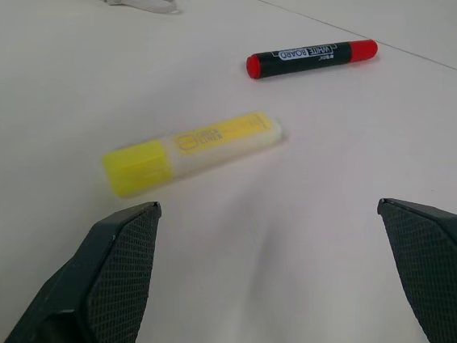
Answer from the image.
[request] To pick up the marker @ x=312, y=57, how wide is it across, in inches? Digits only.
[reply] 0.7
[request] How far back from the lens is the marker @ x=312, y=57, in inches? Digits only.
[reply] 10.1
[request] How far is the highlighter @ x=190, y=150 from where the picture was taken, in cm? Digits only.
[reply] 18.2
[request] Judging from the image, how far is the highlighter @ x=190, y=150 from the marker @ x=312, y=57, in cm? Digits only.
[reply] 14.3
